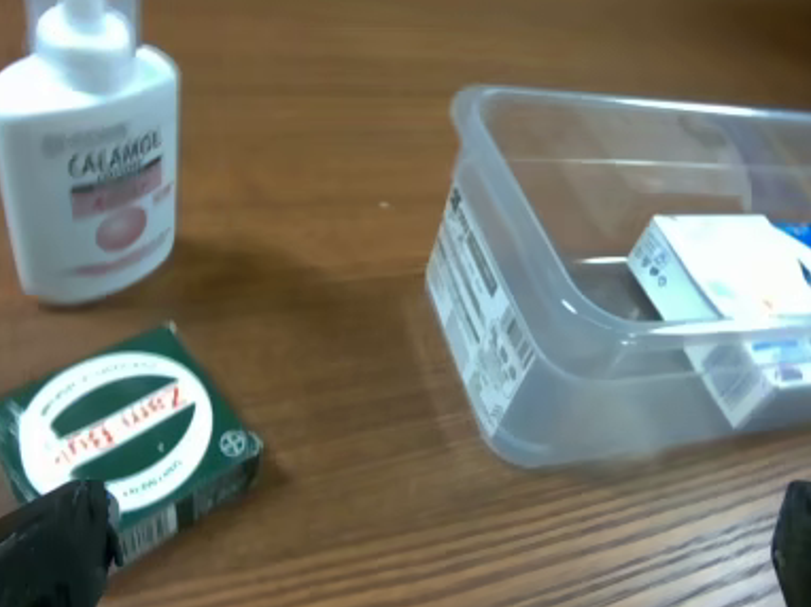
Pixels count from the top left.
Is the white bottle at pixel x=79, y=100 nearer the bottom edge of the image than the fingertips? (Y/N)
N.

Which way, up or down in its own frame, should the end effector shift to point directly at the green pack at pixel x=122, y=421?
It's down in the gripper's frame.

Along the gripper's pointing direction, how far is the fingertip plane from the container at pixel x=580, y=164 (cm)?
About 24 cm along the axis.

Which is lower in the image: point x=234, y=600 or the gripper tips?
In the image, point x=234, y=600 appears lower than the gripper tips.

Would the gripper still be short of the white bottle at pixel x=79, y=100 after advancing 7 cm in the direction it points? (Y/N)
Y

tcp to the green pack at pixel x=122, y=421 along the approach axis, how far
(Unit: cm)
Approx. 10 cm.

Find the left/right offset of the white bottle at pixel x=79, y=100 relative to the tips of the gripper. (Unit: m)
Maybe 0.11 m to the left.

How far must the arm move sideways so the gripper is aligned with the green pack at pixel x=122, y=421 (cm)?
I'd say 10 cm to the left.

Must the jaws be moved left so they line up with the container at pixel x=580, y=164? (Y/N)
N

